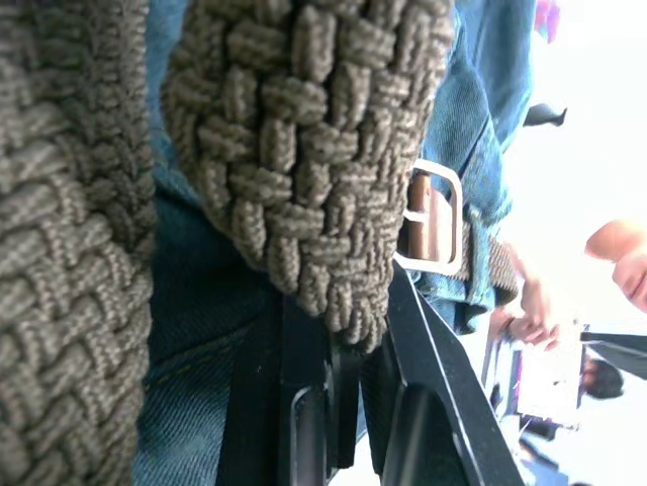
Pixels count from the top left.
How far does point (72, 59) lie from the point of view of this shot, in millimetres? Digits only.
56

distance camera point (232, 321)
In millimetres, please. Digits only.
89

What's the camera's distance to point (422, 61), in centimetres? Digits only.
5.3

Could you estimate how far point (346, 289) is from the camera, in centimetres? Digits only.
5.7

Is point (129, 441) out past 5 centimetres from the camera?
Yes

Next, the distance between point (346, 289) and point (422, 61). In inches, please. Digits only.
1.3

